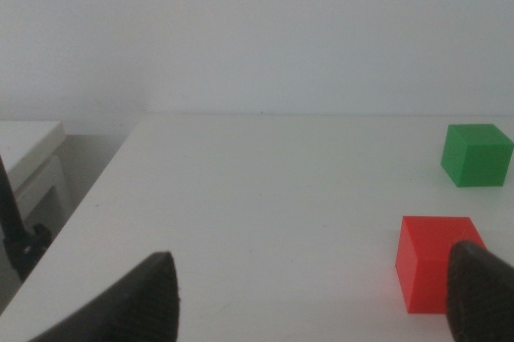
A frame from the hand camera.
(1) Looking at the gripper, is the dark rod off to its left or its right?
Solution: left
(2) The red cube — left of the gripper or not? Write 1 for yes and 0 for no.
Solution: 0
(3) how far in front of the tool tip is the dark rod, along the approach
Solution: 303mm
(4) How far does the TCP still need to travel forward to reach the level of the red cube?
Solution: 186mm
